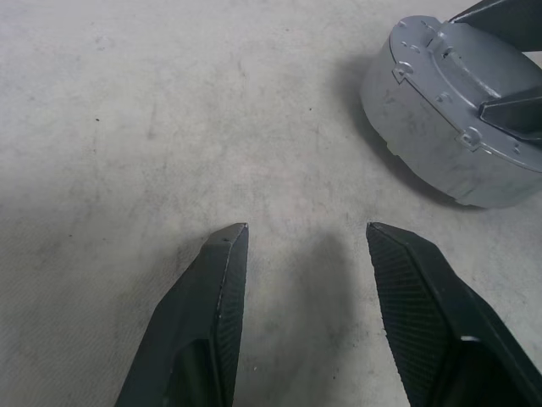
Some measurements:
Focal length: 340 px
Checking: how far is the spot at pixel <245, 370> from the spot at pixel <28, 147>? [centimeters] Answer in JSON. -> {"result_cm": 10.3}
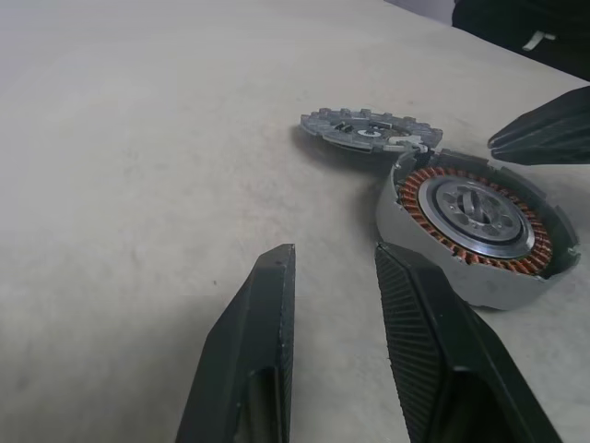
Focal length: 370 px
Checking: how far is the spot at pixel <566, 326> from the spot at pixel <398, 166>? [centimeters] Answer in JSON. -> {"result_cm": 10.8}
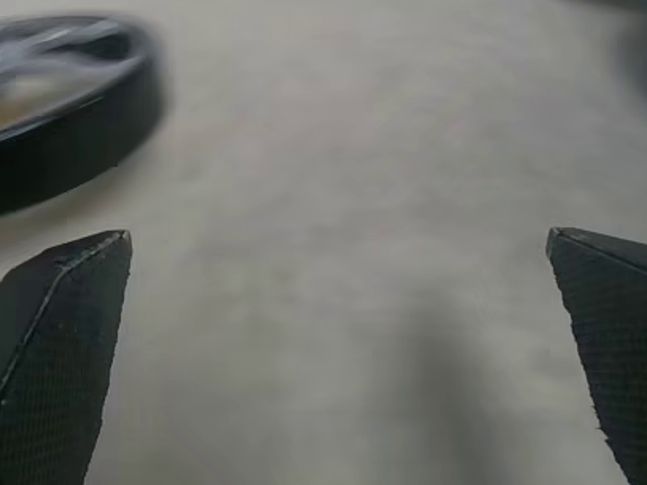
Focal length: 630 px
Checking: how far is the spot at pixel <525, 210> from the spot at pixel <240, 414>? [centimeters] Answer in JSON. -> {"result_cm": 9.2}
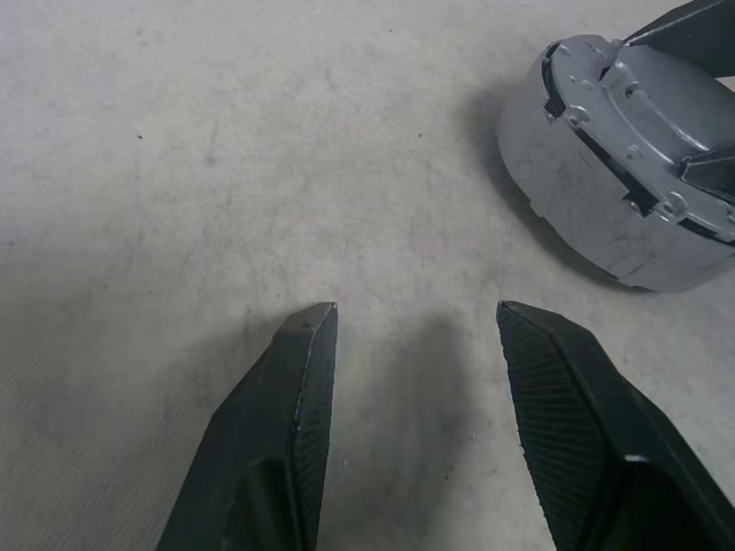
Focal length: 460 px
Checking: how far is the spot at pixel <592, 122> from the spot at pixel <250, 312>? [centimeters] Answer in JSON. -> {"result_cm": 10.4}
